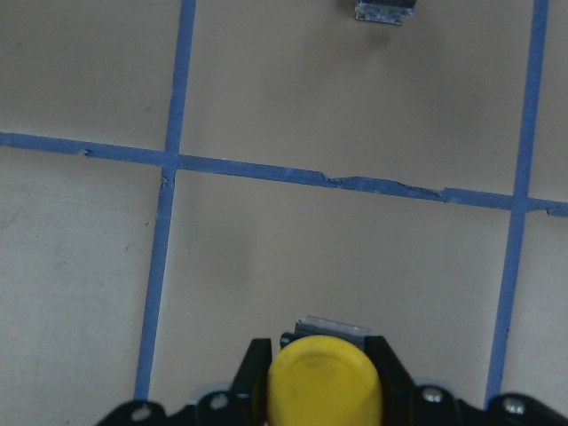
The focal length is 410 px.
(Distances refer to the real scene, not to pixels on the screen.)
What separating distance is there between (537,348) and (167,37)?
33.0 cm

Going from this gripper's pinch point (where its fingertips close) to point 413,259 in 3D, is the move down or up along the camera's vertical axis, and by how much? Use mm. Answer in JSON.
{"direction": "up", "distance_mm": 26}

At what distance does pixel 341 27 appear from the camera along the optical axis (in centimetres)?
27.9

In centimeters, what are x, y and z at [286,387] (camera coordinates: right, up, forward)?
(0.0, -5.6, 13.2)

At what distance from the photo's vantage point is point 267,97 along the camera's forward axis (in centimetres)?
28.0

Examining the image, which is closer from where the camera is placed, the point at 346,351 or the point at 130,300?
the point at 346,351

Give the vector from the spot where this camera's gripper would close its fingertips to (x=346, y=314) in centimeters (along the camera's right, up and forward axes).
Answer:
(3.0, -1.2, 12.2)

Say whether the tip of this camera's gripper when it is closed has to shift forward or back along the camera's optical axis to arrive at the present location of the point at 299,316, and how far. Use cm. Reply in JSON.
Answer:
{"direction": "forward", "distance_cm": 12.3}

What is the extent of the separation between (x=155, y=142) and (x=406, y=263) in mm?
190

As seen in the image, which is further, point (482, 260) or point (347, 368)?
point (482, 260)

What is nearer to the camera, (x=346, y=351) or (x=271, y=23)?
(x=346, y=351)

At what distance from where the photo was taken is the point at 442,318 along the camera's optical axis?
0.281 metres

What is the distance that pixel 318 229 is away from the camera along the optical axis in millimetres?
282

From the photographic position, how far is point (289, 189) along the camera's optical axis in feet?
0.924

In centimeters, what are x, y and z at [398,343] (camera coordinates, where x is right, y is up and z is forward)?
(7.7, -8.9, 28.2)

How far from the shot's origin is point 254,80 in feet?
0.920

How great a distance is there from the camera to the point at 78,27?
282mm

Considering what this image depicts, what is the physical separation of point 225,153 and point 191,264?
80 mm

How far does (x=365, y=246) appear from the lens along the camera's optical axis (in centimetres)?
28.1

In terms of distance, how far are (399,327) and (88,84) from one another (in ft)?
0.886

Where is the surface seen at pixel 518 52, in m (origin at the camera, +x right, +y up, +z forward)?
(0.157, 0.108, 0.277)

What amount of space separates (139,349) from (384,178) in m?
0.205

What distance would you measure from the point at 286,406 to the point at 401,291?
170 mm

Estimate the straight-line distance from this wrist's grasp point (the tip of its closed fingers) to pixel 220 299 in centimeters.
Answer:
13.6

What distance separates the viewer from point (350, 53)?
0.279m
